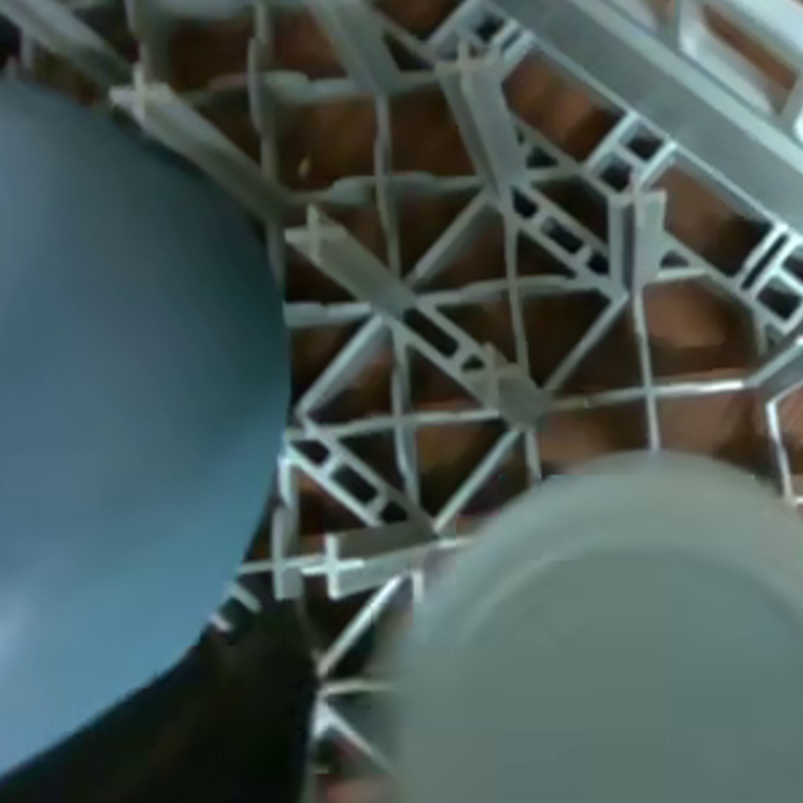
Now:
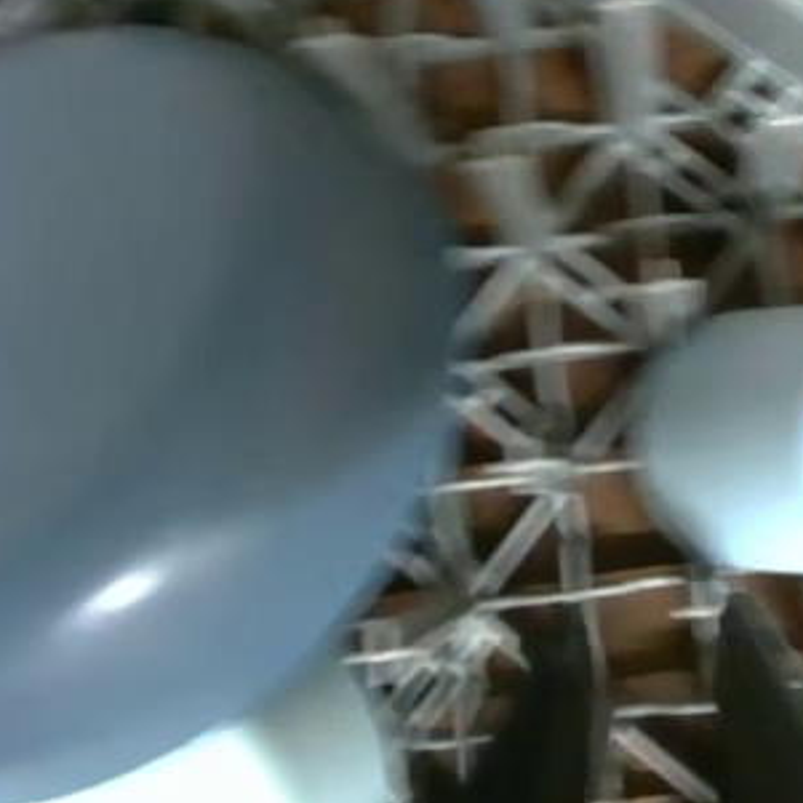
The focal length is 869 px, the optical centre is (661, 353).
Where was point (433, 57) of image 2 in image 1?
[293, 96]
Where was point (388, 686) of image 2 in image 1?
hidden
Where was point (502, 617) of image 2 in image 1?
[340, 701]
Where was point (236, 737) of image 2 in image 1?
out of view
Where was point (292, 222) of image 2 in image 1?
[68, 300]
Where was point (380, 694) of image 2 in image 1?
hidden
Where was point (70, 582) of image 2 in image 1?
out of view
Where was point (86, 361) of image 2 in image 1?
out of view
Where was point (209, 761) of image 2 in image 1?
out of view
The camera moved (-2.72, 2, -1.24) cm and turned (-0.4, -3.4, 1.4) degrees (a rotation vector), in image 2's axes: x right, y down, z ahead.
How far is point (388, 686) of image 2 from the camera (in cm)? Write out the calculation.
In image 1: hidden, so can't triangulate
Depth by eye ≈ 26.8 cm
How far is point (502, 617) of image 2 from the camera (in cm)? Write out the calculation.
In image 1: (340, 701)
Lens distortion: small
Corrected for the turn = (340, 701) rotated by (0.4, 3.4, -1.4) degrees = (406, 694)
Disparity in x = 406 - 502 = -96 px
Pixels from centre = 406 - 661 = -255 px
Depth = (focal length · move right - pixels from centre · move ahead) / disparity = (869 · (-2.72) - (-255) · (-1.24)) / (-96) = (-2363.68 - 316.2) / (-96) = -2679.88 / (-96) = 27.9 cm
